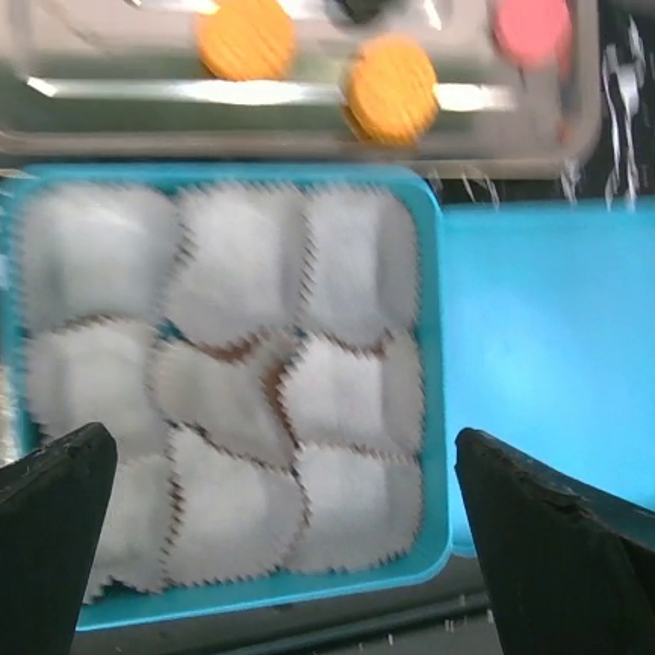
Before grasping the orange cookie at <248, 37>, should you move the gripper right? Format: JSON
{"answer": false}

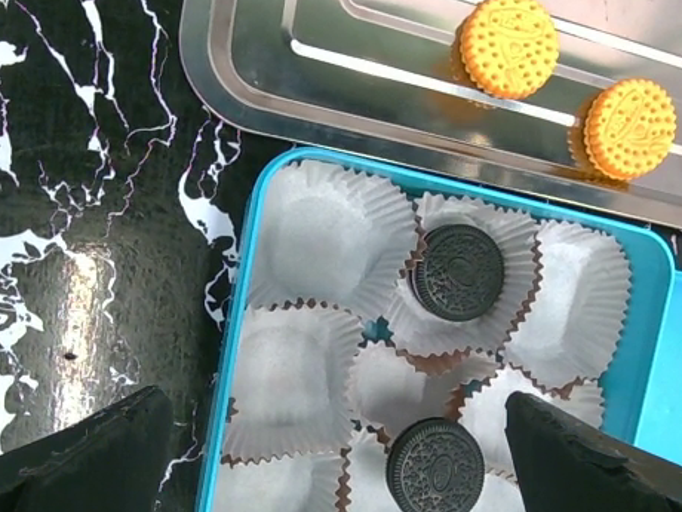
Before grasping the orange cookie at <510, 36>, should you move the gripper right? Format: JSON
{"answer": true}

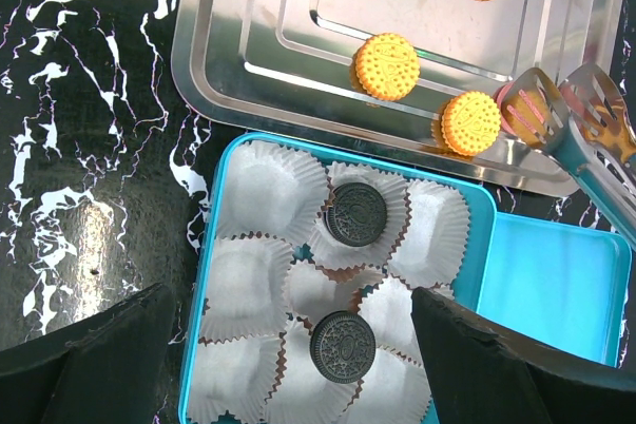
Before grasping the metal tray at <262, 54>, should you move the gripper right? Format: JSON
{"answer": false}

